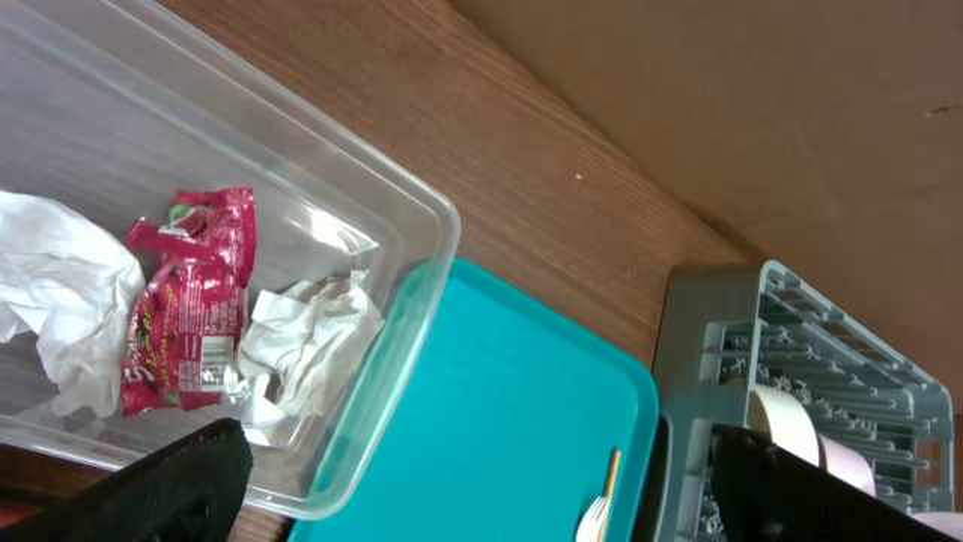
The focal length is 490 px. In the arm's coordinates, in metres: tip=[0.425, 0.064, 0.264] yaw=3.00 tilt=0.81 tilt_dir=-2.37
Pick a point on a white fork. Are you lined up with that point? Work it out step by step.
White fork: pixel (596, 509)
Spot straight below the gripper: (267, 377)
Offset right in the picture ~ 0.292 m
Offset up in the picture ~ -0.128 m
Picture right, in the arm's axes = (cos(yaw), sin(yaw)) = (cos(3.00), sin(3.00)) = (-0.990, 0.141)
Picture up, in the arm's axes = (-sin(yaw), cos(yaw)) = (-0.141, -0.990)
Move = offset right * picture right + offset up * picture up = 0.292 * (-0.990, 0.141) + (-0.128) * (-0.141, -0.990) = (-0.271, 0.168) m
Target = tip + move = (0.425, 0.064) + (-0.271, 0.168) = (0.154, 0.232) m
Distance to move = sqrt((-0.271)**2 + 0.168**2) = 0.319 m
Lined up (within 0.02 m)? 0.319 >= 0.02, so no
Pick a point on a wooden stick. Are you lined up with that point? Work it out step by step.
Wooden stick: pixel (617, 453)
Spot straight below the gripper: (267, 377)
Offset right in the picture ~ 0.322 m
Offset up in the picture ~ -0.081 m
Picture right, in the arm's axes = (cos(yaw), sin(yaw)) = (cos(3.00), sin(3.00)) = (-0.990, 0.141)
Picture up, in the arm's axes = (-sin(yaw), cos(yaw)) = (-0.141, -0.990)
Move = offset right * picture right + offset up * picture up = 0.322 * (-0.990, 0.141) + (-0.081) * (-0.141, -0.990) = (-0.307, 0.126) m
Target = tip + move = (0.425, 0.064) + (-0.307, 0.126) = (0.118, 0.190) m
Distance to move = sqrt((-0.307)**2 + 0.126**2) = 0.332 m
Lined up (within 0.02 m)? 0.332 >= 0.02, so no
